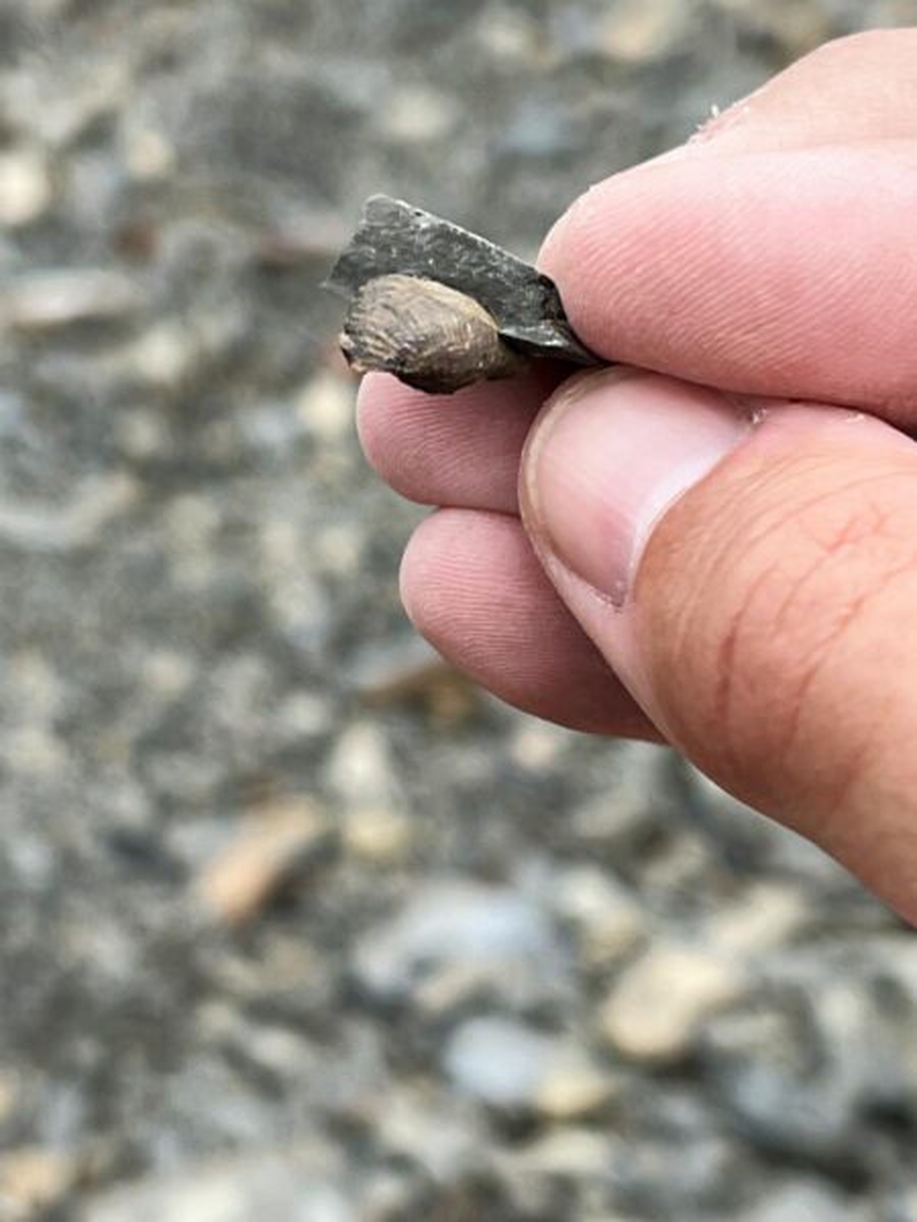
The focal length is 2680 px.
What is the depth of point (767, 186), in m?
0.19
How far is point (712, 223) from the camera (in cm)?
18.6
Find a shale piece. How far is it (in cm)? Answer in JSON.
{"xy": [445, 302], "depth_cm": 18.0}
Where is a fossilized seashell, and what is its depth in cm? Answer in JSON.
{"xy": [424, 335], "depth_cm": 17.7}
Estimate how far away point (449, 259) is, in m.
0.19
